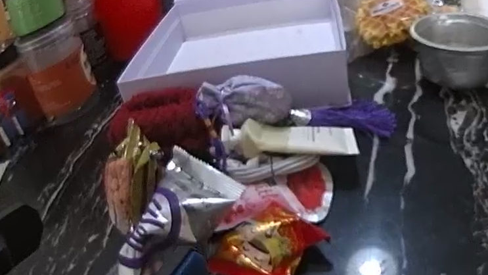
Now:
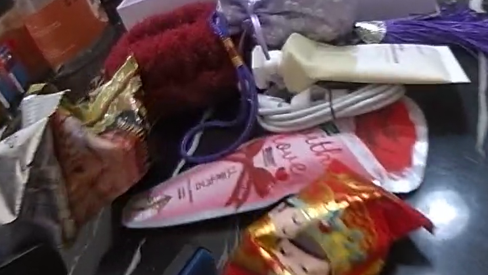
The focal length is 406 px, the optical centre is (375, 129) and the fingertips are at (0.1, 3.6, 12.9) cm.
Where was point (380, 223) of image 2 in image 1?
[299, 235]
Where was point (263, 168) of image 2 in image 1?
[229, 205]
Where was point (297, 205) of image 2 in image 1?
[252, 223]
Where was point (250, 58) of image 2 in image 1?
[220, 133]
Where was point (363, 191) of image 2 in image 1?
[290, 217]
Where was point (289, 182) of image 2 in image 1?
[244, 214]
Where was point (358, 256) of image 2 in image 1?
[286, 252]
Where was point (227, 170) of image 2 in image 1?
[205, 205]
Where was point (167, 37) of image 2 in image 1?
[162, 113]
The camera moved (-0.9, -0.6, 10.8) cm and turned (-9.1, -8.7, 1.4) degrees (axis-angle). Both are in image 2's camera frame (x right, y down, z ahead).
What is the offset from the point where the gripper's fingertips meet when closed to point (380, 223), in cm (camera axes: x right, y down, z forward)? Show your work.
In image 1: (299, 235)
Lens distortion: too large to triangulate
Estimated depth ≈ 13.4 cm
Right of the camera = (x − centre x) × depth ÷ focal length = (380 − 375) × 13.4 ÷ 406 = 0.2 cm
Down from the camera = (y − centre y) × depth ÷ focal length = (223 − 129) × 13.4 ÷ 406 = 3.1 cm
Offset = (right, down, depth) − fingertips = (0.2, 3.1, 13.4) − (0.1, 3.6, 12.9) = (0.1, -0.5, 0.5) cm
Between the fingers? maybe
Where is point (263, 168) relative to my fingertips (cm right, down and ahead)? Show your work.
In image 1: (229, 205)
Lens distortion: too large to triangulate
Estimated depth ≈ 17.6 cm
Right of the camera = (x − centre x) × depth ÷ focal length = (263 − 375) × 17.6 ÷ 406 = -4.9 cm
Down from the camera = (y − centre y) × depth ÷ focal length = (168 − 129) × 17.6 ÷ 406 = 1.7 cm
Offset = (right, down, depth) − fingertips = (-4.9, 1.7, 17.6) − (0.1, 3.6, 12.9) = (-5.0, -1.9, 4.7) cm
Between the fingers? no
